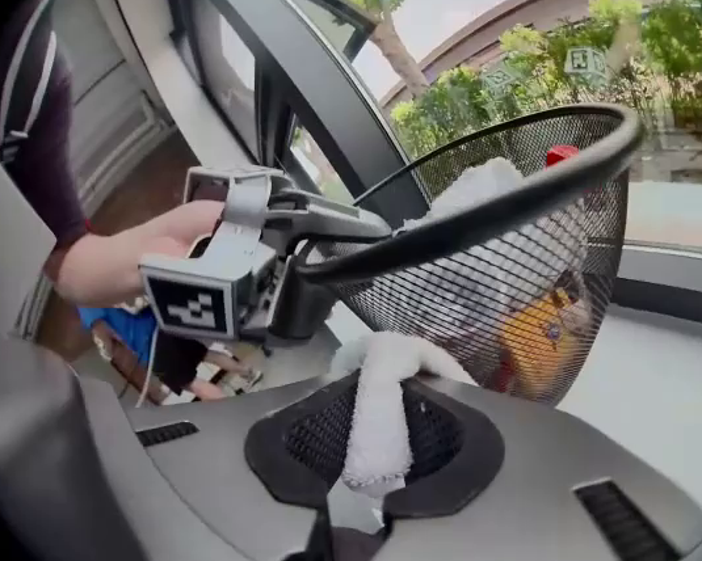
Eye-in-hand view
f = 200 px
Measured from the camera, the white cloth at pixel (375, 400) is 0.084 m away.
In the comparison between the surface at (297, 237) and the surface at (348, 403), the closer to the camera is the surface at (348, 403).
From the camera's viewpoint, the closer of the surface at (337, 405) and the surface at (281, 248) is the surface at (337, 405).
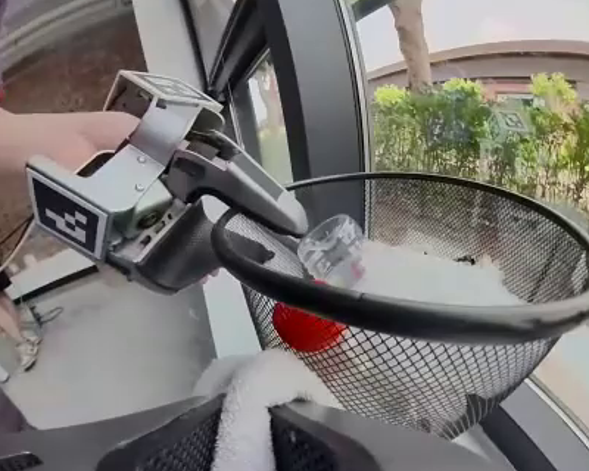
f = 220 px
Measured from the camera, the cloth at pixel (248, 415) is 0.070 m away.
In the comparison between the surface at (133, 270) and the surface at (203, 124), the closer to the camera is the surface at (133, 270).
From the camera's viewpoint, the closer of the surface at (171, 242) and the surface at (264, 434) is the surface at (264, 434).
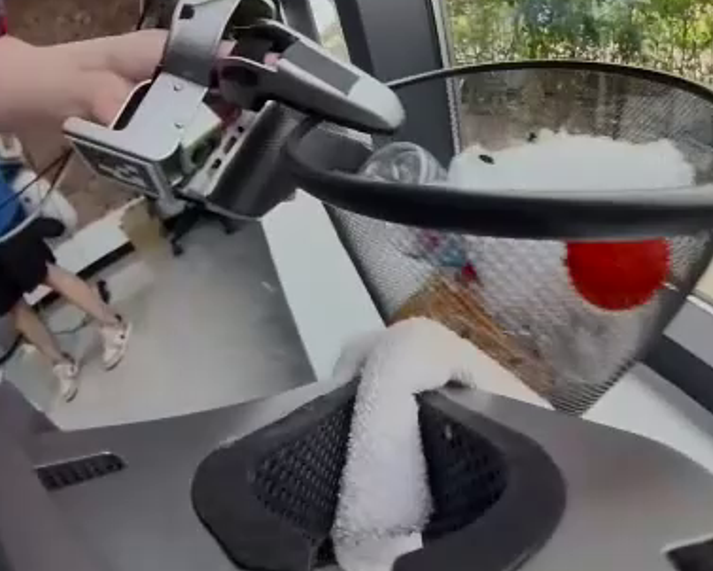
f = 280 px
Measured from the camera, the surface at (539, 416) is 0.073 m away.
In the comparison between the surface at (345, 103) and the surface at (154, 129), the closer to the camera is the surface at (154, 129).
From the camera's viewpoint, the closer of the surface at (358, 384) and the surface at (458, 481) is the surface at (458, 481).
